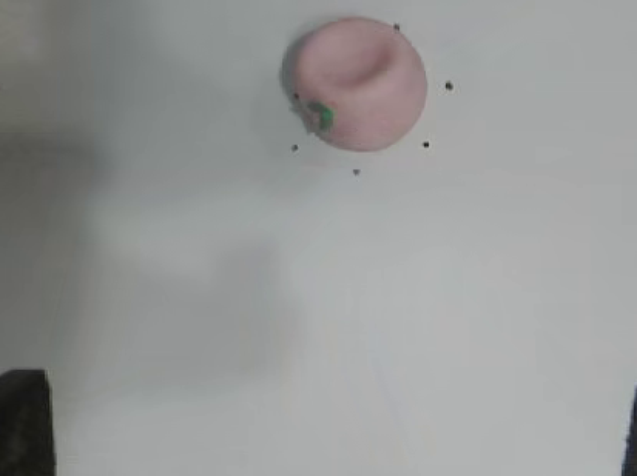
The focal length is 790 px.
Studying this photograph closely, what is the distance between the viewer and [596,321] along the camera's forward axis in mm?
361

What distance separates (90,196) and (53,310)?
2.32 inches

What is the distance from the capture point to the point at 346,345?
1.206ft

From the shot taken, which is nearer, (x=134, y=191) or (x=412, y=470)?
(x=412, y=470)

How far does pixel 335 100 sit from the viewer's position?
1.178 ft

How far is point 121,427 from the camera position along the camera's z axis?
1.204 ft

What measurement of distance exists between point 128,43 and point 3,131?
7.8 centimetres

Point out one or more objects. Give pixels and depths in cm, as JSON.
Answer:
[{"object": "white bench", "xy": [539, 305], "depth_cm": 36.5}]

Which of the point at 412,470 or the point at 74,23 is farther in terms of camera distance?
the point at 74,23

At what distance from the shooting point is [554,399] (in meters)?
0.353

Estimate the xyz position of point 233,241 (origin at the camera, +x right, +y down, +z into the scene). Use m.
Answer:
(-0.041, 0.001, 0.387)

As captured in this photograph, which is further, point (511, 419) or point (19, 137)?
point (19, 137)

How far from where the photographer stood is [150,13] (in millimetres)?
427

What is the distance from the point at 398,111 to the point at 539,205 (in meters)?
0.082

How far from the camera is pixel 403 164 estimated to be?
39.0 centimetres

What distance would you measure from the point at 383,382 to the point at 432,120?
0.133 meters

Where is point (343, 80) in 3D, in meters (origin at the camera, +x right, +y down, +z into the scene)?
(0.011, -0.073, 0.364)

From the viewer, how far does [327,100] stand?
36.1 centimetres
